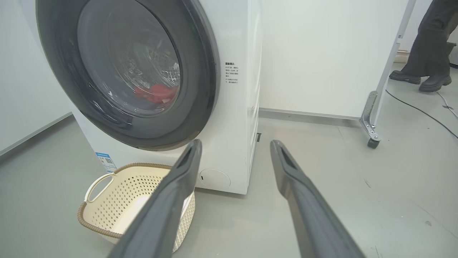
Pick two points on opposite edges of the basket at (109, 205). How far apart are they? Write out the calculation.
Physical span ≈ 21.6 cm
Edge pixels: (92, 230), (141, 163)
Apparent span = √((141 - 92)² + (230 - 163)²) = 83 px
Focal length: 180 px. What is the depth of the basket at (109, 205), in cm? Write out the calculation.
Distance from the camera = focal length · physical span / apparent span = 180 · 21.6 / 83 = 46.8 cm
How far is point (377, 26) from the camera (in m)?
0.675
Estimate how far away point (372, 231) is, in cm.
48.0
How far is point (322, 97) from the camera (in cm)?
87.4
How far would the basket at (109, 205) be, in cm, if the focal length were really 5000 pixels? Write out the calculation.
Distance from the camera = focal length · physical span / apparent span = 5000 · 21.6 / 83 = 1301.2 cm
